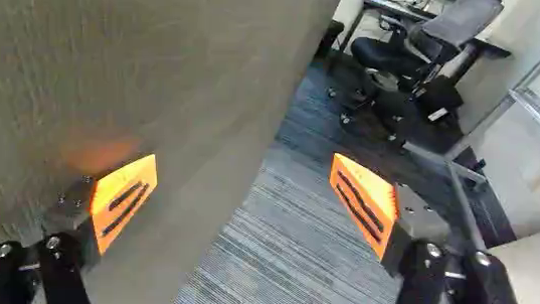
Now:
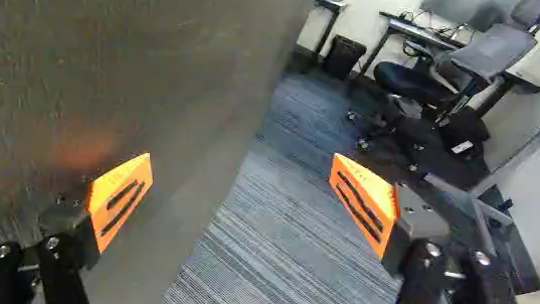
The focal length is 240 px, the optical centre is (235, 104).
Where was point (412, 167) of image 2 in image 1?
[391, 137]
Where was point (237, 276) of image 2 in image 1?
[229, 255]
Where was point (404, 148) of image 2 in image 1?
[383, 119]
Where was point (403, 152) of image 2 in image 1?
[382, 123]
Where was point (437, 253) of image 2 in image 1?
on the gripper
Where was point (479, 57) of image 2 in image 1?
[450, 27]
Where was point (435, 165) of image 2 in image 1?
[413, 133]
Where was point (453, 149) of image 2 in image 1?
[429, 117]
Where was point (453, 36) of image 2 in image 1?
[425, 8]
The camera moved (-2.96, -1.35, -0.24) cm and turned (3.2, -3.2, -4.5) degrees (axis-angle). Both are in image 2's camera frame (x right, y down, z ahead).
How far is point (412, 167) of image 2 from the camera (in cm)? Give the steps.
Match in image 1: (391, 137)
Lens distortion: small
With the camera's turn undone = (391, 137) rotated by (-3.2, 3.2, 4.5) degrees = (409, 166)
Parallax in x = 409 - 412 = -3 px, too small to triangulate
Depth ≈ 177.1 cm
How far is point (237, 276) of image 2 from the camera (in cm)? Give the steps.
Match in image 1: (229, 255)
Lens distortion: small
With the camera's turn undone = (229, 255) rotated by (-3.2, 3.2, 4.5) degrees = (230, 274)
Parallax in x = 230 - 237 = -7 px, too small to triangulate
Depth ≈ 92.9 cm
